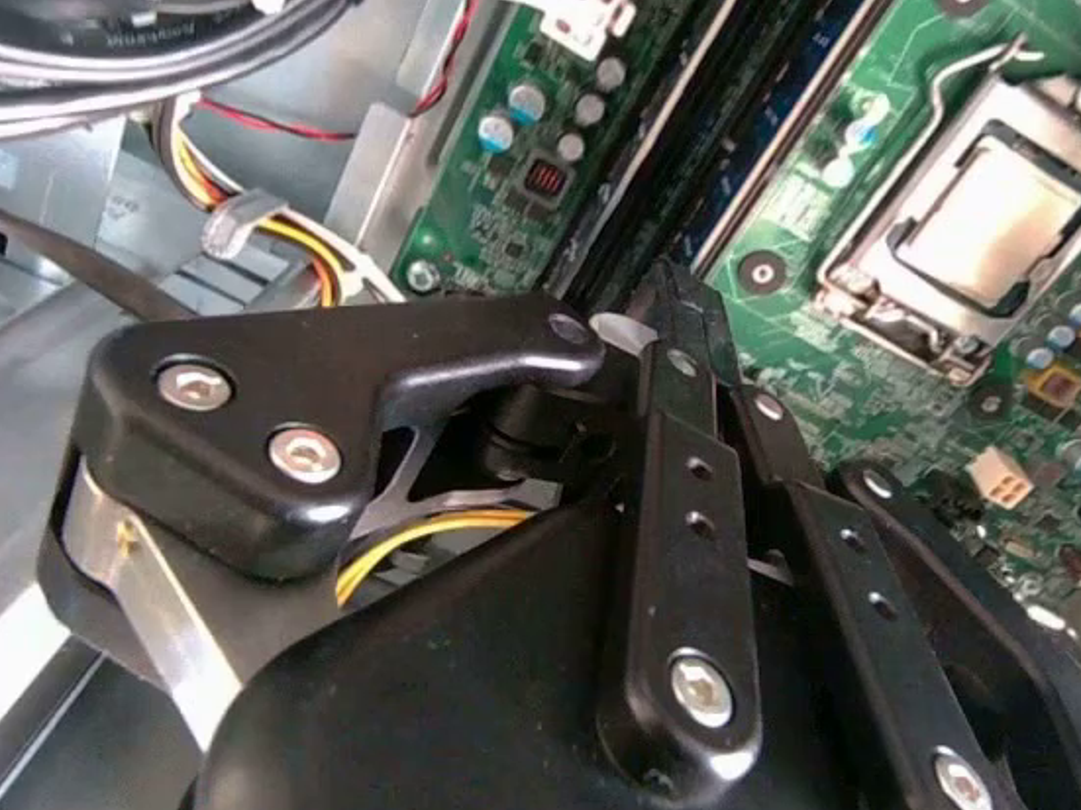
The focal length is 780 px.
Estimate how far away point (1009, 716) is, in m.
0.094
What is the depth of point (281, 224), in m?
0.169
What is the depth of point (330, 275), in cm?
17.5
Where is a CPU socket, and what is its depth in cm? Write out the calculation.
Pixel: (962, 242)
Endpoints: (879, 341), (1072, 112)
Apparent size = sqrt((1072 - 879)^2 + (341 - 112)^2) = 299 px
Actual size ≈ 6.7 cm
Distance from the camera = focal length * actual size / apparent size = 780 * 6.7 / 299 = 17.5 cm
